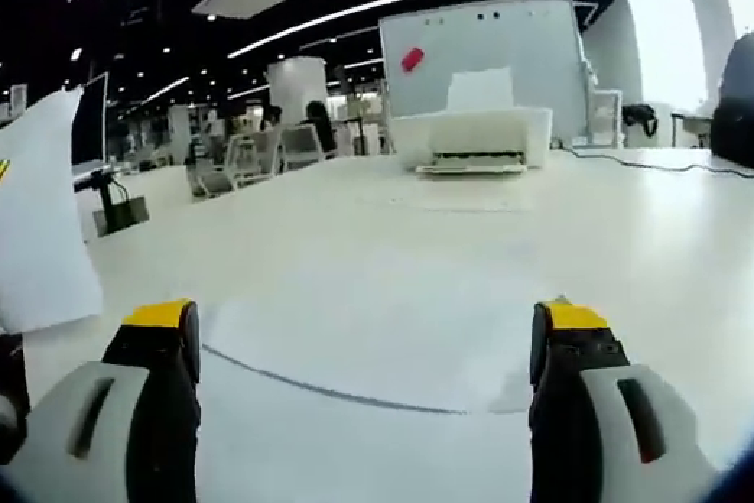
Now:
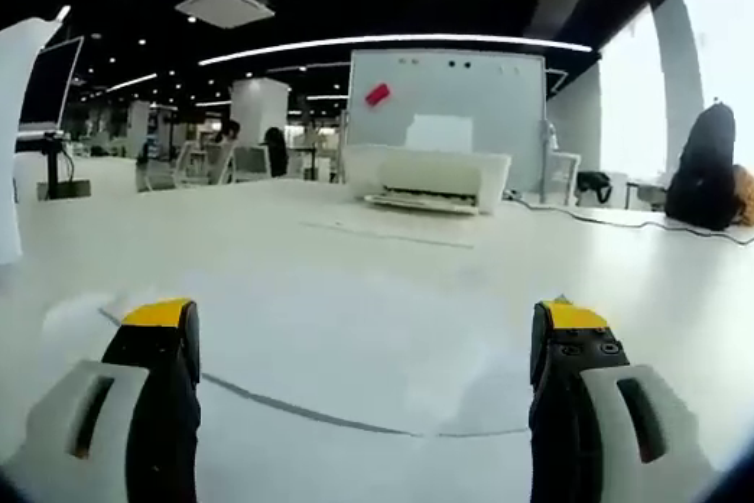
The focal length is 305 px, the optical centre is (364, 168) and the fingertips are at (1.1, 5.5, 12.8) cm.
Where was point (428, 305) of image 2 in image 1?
[478, 282]
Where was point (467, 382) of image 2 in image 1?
[511, 358]
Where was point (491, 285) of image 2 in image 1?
[540, 251]
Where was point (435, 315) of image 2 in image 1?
[485, 292]
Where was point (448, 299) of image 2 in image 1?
[498, 274]
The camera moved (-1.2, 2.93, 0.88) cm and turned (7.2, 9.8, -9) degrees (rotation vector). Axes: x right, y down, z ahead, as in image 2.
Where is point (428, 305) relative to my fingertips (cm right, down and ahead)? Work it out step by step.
Match in image 1: (478, 282)
Lens distortion: large, but it has little effect on this depth
With the camera's turn undone = (478, 282) rotated by (-7.2, -9.8, 9) degrees = (404, 335)
Disparity in y = 335 - 305 = 30 px
Pixels from centre = 335 - 168 = 167 px
Depth = (focal length * move down - pixels from centre * move ahead) / disparity = (305 * 2.93 - 167 * 0.88) / 30 = (893.65 - 146.96) / 30 = 746.69 / 30 = 24.9 cm
Right of the camera: about 5.7 cm
Down from the camera: about 12.2 cm
From the fingertips = (right, down, depth) - fingertips = (5.7, 12.2, 24.9) - (1.1, 5.5, 12.8) = (4.6, 6.7, 12.1) cm
Would closing now pinch that exact spot? no
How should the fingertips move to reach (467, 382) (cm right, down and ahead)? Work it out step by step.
Match in image 1: (511, 358)
Lens distortion: too large to triangulate
Estimated depth: about 13.7 cm
Right of the camera: about 5.9 cm
Down from the camera: about 12.3 cm
From the fingertips = (right, down, depth) - fingertips = (5.9, 12.3, 13.7) - (1.1, 5.5, 12.8) = (4.8, 6.8, 0.9) cm
Would closing now pinch that exact spot? no
